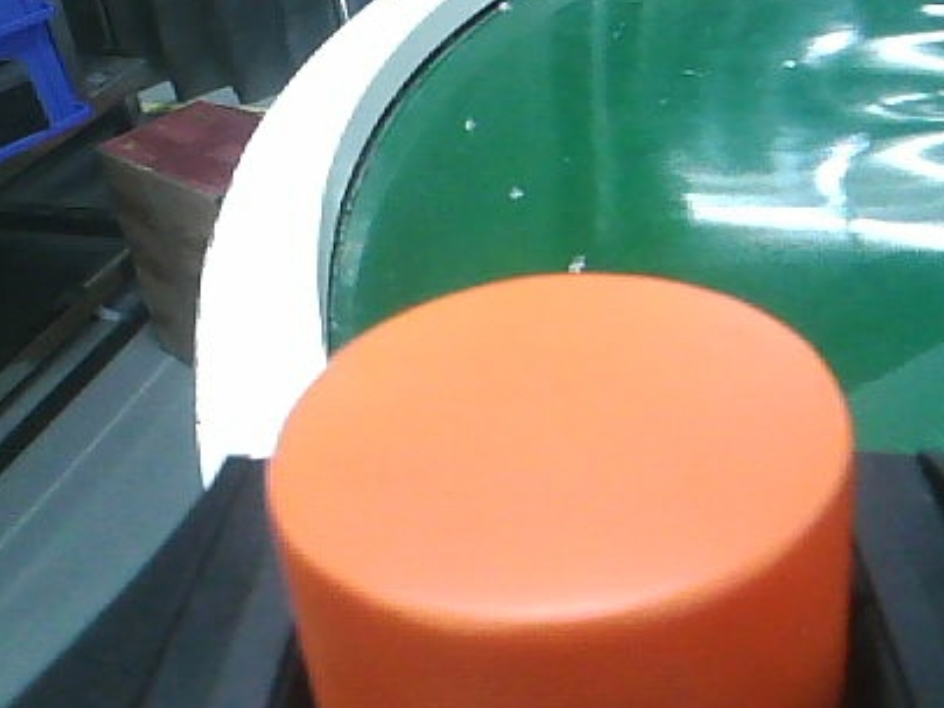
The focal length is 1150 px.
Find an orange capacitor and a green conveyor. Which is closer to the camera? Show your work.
Orange capacitor: at (562, 522), depth ≈ 8.2 cm
Green conveyor: at (844, 178), depth ≈ 71.8 cm
Compare the depths: 8.2 < 71.8
Closer: orange capacitor
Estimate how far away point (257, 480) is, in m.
0.108
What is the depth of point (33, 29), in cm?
155.5
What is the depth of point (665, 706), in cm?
7.9
